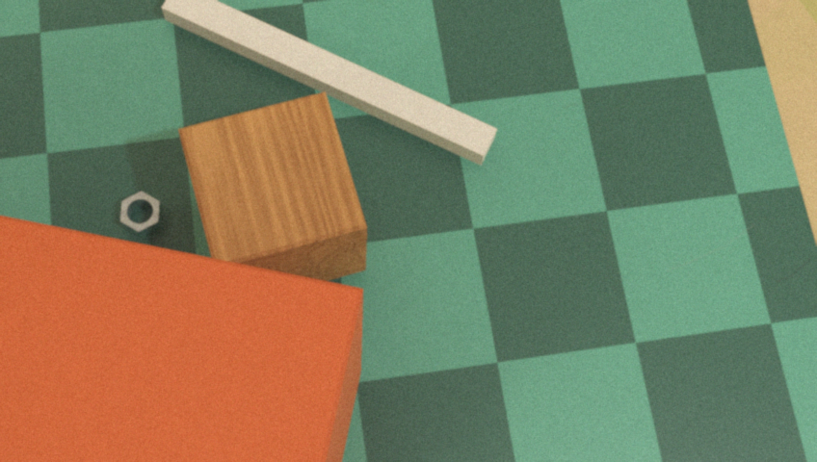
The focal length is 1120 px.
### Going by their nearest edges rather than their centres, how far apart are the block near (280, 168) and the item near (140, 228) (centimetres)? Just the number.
1

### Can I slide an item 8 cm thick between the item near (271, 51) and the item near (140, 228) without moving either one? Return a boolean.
False

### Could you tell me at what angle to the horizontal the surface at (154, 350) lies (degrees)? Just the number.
0

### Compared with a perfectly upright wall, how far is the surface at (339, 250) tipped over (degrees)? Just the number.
0

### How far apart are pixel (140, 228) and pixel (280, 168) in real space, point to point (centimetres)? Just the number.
5

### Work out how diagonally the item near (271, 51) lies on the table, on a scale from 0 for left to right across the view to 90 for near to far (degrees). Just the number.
26

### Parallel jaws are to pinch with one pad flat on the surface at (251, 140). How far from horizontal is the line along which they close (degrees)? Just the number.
90

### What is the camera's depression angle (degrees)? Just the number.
71

